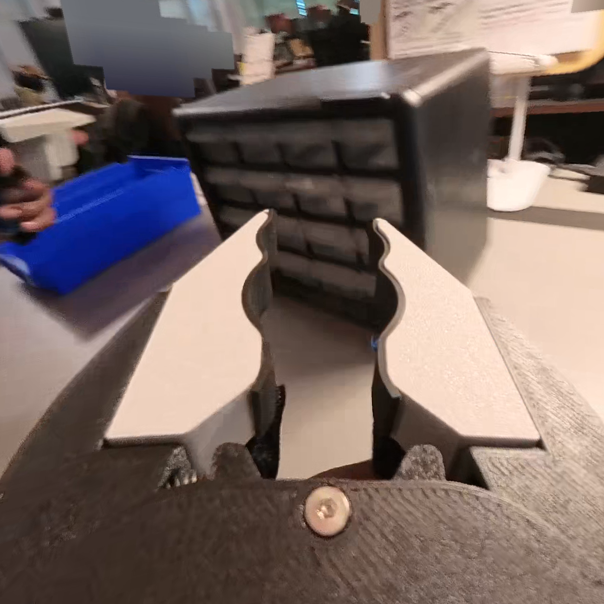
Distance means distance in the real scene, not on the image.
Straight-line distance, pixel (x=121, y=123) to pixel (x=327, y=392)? about 85.8 inches
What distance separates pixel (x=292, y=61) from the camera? about 180.4 inches
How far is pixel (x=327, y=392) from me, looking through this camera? about 12.9 inches
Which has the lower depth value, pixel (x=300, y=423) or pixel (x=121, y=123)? pixel (x=300, y=423)
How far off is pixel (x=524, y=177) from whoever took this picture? about 20.3 inches
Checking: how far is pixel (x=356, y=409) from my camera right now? about 12.2 inches
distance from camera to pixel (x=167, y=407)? about 2.8 inches
